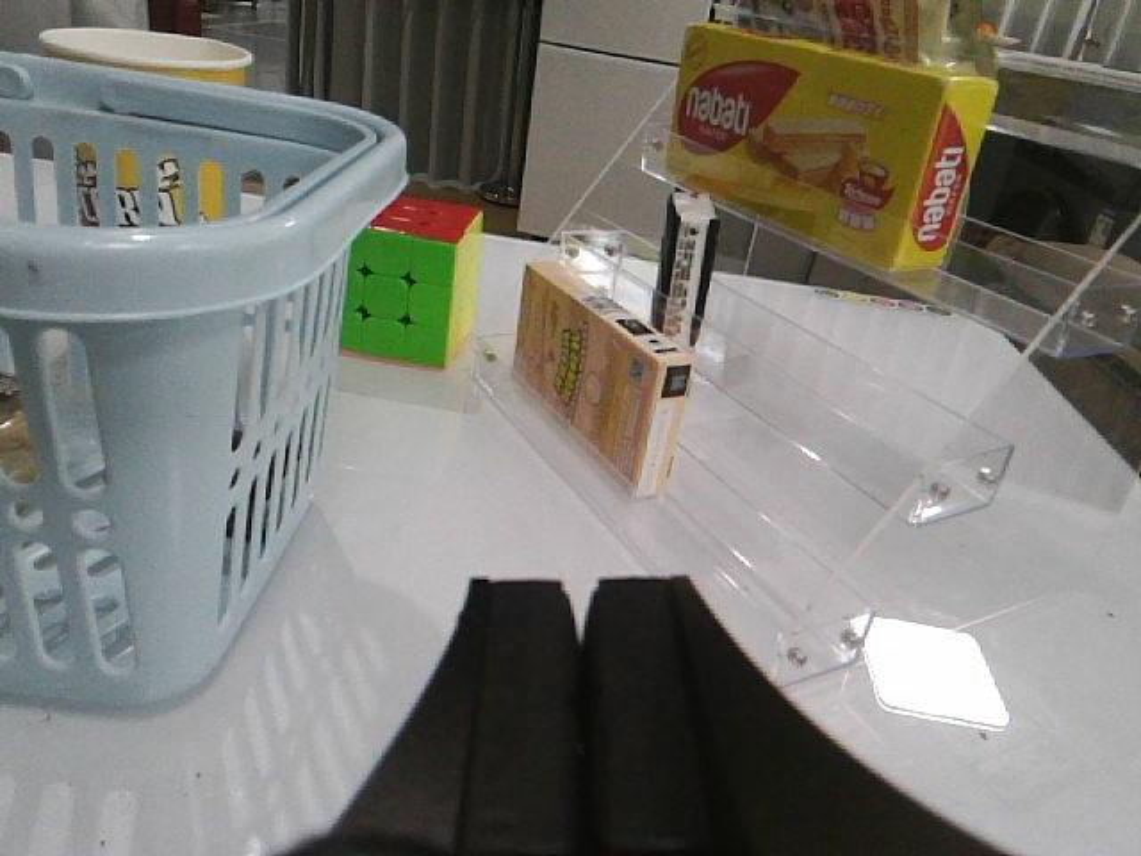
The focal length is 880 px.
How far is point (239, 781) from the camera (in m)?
0.299
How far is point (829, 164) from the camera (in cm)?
44.6
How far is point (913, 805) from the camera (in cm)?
7.2
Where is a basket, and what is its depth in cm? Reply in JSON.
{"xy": [168, 355], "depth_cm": 23.2}
